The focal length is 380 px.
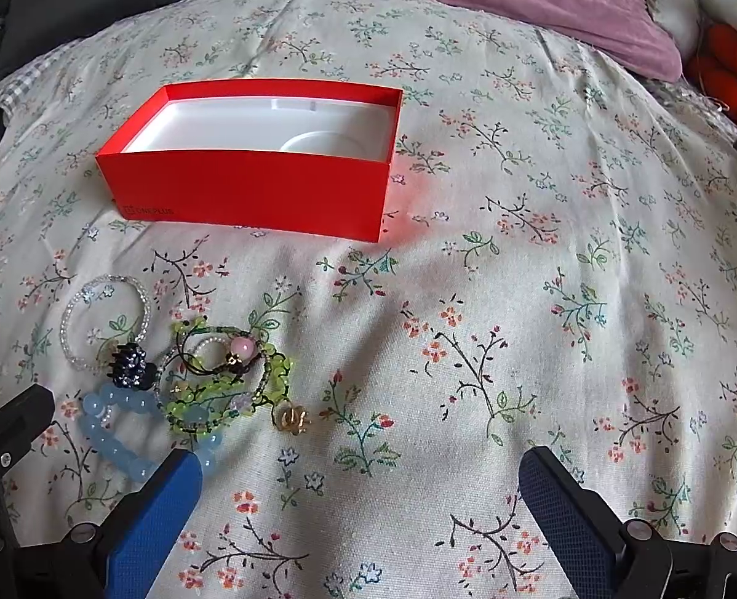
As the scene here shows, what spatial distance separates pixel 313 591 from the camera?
0.383 feet

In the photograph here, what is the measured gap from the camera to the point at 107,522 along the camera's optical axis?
5.9cm

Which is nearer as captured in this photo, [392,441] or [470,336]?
[392,441]

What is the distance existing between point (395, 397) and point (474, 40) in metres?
0.40

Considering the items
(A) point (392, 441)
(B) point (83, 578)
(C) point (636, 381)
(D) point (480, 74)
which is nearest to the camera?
(B) point (83, 578)

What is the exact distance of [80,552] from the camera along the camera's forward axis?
0.05 meters

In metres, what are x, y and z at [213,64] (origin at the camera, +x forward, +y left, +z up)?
(0.340, 0.168, 0.268)

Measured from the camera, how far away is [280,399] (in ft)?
0.55

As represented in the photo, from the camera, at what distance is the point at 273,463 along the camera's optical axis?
0.15 m

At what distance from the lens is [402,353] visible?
178mm

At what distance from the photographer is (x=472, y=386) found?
0.17 m

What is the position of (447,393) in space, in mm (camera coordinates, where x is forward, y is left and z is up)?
(170, -37, -43)

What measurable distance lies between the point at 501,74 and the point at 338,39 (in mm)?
174

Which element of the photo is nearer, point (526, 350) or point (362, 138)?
point (526, 350)

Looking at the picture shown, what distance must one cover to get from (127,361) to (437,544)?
0.544 ft

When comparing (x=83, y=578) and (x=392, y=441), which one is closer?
(x=83, y=578)

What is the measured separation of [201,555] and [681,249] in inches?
15.41

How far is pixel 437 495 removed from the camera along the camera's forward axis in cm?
14.1

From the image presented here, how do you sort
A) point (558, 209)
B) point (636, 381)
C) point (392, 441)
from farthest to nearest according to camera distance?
point (558, 209), point (636, 381), point (392, 441)

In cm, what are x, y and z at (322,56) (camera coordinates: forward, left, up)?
(32.7, 4.4, 24.8)

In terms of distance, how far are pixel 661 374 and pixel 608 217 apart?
0.422 ft

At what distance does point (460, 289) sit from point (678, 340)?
6.27 inches

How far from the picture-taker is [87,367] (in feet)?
0.55
